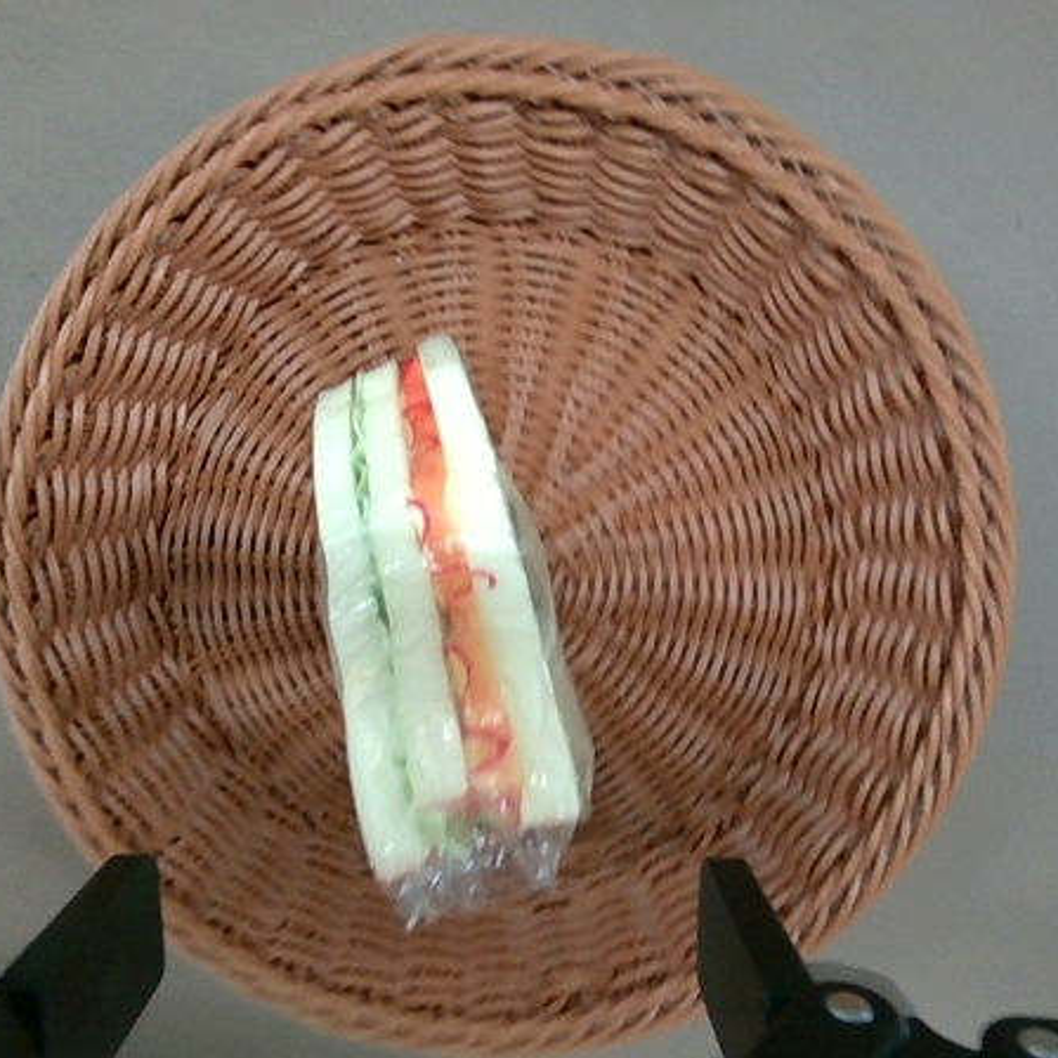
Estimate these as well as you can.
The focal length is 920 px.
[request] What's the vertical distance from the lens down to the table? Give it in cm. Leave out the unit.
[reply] 30.9
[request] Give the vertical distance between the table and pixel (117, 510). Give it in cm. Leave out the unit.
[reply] 2.8
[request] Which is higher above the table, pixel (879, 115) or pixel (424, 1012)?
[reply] pixel (424, 1012)
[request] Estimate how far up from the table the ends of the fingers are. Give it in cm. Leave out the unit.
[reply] 15.7
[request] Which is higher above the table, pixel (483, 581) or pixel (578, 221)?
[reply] pixel (483, 581)
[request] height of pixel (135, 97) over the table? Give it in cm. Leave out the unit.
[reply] 0.0
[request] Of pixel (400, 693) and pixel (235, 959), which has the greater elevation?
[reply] pixel (400, 693)
